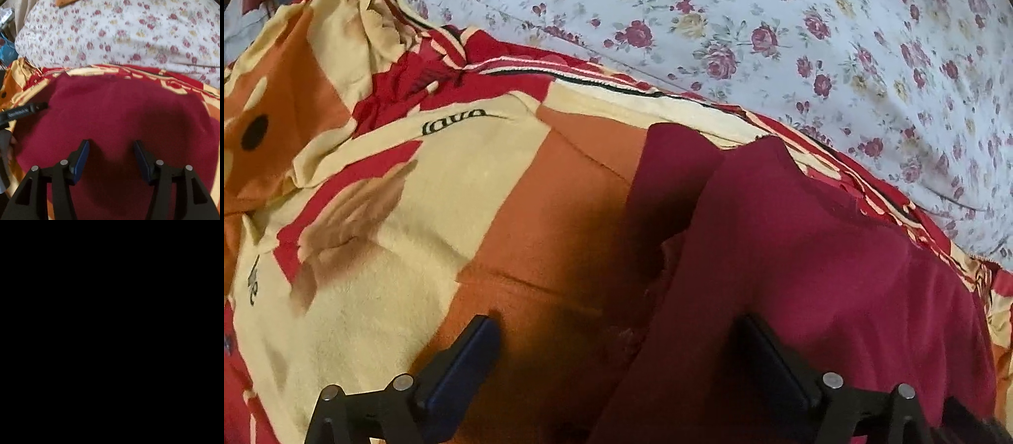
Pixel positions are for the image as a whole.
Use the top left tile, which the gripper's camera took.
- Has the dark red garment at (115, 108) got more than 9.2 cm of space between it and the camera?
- yes
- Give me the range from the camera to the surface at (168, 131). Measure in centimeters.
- Roughly 11.3 cm.
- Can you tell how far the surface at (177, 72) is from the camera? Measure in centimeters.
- 24.7 cm.
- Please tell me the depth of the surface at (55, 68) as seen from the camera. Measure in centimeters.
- Its depth is about 39.3 cm.
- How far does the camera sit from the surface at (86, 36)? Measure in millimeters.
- It's about 290 mm away.
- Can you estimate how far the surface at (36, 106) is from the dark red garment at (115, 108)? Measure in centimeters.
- Best guess: 13.4 cm.
